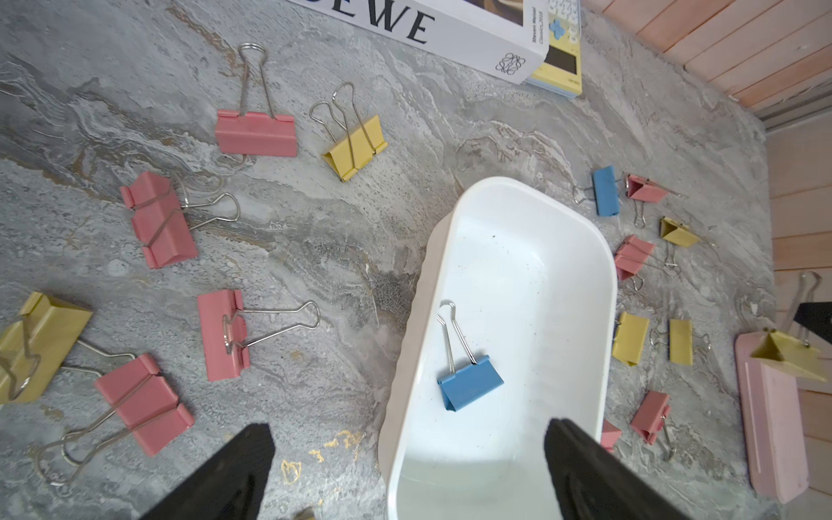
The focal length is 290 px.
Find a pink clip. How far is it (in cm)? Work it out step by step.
Position in the image: (648, 421)
Endpoints: (640, 436), (664, 393)
Span in the image = √((664 - 640)² + (436 - 393)²) = 49 px
True span ≈ 5.2 cm
Depth = focal length · true span / span in the image = 290 · 5.2 / 49 = 30.8 cm
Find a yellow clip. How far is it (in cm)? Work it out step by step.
Position in the image: (628, 343)
Endpoints: (623, 361), (636, 315)
Span in the image = √((636 - 623)² + (361 - 315)²) = 48 px
True span ≈ 5.1 cm
Depth = focal length · true span / span in the image = 290 · 5.1 / 48 = 30.8 cm
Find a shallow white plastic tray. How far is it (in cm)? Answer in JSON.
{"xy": [518, 258], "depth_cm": 28.5}
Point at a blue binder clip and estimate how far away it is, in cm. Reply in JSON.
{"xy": [469, 383], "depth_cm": 24.3}
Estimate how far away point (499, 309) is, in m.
0.27
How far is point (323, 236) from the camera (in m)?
0.23
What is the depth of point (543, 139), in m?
0.31
